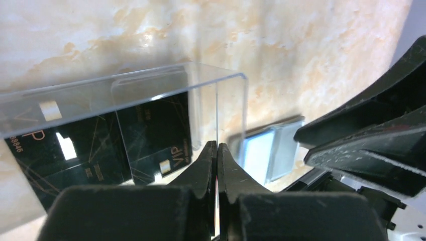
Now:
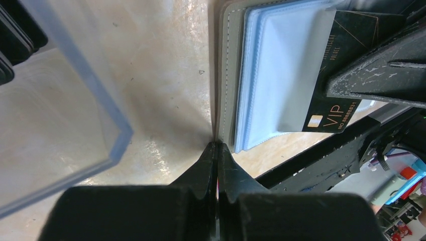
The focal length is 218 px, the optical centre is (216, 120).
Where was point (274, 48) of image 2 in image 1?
[252, 147]
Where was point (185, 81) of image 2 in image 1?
hidden
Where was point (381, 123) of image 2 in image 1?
[308, 184]
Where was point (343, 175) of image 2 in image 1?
hidden
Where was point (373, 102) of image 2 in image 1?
[299, 170]
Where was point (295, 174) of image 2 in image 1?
hidden
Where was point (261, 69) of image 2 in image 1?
[248, 155]
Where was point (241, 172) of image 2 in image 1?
on the gripper
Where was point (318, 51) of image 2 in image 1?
[269, 147]
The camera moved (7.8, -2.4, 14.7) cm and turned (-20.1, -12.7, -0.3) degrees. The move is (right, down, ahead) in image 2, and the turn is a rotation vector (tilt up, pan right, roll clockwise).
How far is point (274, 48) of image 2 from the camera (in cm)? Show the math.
In image 1: (252, 147)
Lens distortion: small
Without the rotation = (252, 147) rotated by (20.1, 12.7, 0.3) degrees = (306, 69)
Disparity in x = 306 - 274 = 32 px
Pixels from centre = 306 - 216 = 90 px
Depth = (focal length × move right - pixels from centre × move ahead) / disparity = (218 × 7.8 - 90 × 14.7) / 32 = (1700.4 - 1323) / 32 = 377.4 / 32 = 11.8 cm
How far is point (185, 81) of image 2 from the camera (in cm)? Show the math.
In image 1: hidden, so can't triangulate
Depth by eye ≈ 10.9 cm
